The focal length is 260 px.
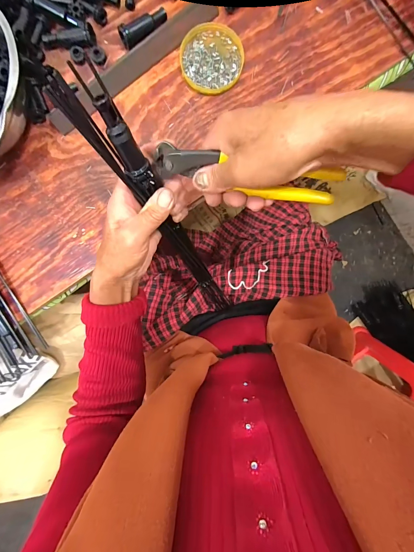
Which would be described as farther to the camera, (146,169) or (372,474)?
(146,169)

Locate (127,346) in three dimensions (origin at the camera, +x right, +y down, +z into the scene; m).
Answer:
(-0.100, 0.088, 0.322)

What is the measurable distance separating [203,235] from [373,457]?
678 millimetres

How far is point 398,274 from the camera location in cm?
112.6

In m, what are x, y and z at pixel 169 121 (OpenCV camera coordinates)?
(-0.051, -0.213, 0.353)

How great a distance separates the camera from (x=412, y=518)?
109 mm

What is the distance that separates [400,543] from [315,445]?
51mm

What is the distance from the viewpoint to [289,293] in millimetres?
489

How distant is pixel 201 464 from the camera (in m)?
0.174

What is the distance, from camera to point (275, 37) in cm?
34.9

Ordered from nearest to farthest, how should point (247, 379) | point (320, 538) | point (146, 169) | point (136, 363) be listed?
point (320, 538) → point (146, 169) → point (247, 379) → point (136, 363)

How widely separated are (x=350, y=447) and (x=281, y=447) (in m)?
0.048

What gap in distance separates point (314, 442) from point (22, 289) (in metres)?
0.394

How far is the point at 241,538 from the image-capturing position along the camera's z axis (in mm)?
134

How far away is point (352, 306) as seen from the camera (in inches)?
44.33

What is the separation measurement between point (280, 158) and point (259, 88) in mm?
253

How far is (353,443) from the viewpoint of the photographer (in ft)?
0.465

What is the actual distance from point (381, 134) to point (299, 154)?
0.045 metres

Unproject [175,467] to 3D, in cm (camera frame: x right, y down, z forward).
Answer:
(-1.9, 11.6, 15.5)

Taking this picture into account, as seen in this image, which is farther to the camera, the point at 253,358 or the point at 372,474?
the point at 253,358

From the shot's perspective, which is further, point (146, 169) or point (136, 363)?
point (136, 363)

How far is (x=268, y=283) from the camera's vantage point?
1.619 feet

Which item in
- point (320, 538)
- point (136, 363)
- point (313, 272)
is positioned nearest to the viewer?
point (320, 538)
